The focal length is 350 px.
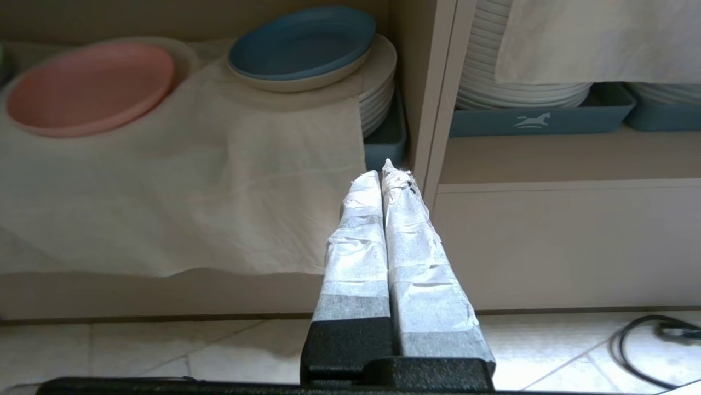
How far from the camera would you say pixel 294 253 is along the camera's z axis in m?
0.470

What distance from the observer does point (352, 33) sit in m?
0.490

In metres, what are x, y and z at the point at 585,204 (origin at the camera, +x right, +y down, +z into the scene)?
(0.308, 0.006, 0.461)

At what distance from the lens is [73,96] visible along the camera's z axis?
460mm

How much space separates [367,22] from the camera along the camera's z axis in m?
0.469

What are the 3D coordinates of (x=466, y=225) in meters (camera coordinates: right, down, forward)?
(0.160, 0.035, 0.490)

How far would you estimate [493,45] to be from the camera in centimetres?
39.3

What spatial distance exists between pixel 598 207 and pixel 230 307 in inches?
25.50

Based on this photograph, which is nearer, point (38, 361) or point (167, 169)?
point (167, 169)

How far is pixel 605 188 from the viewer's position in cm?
43.9

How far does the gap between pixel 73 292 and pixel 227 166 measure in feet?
1.521

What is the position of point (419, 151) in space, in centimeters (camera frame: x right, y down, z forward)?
(7.5, -5.3, 38.7)

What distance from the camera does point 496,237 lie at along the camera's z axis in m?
0.515

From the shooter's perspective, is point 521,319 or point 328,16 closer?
point 328,16

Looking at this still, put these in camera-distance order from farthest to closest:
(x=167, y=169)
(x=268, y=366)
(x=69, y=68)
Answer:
1. (x=268, y=366)
2. (x=69, y=68)
3. (x=167, y=169)

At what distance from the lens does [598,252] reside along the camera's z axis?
1.813 feet

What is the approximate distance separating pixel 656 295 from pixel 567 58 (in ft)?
1.845

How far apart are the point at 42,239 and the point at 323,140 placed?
0.410 meters

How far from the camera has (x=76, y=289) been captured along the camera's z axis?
0.624 meters

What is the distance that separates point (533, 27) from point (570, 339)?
62.8 cm

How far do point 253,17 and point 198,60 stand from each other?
0.177 meters

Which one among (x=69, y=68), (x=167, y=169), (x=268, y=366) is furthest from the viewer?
(x=268, y=366)

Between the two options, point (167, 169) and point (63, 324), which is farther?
point (63, 324)
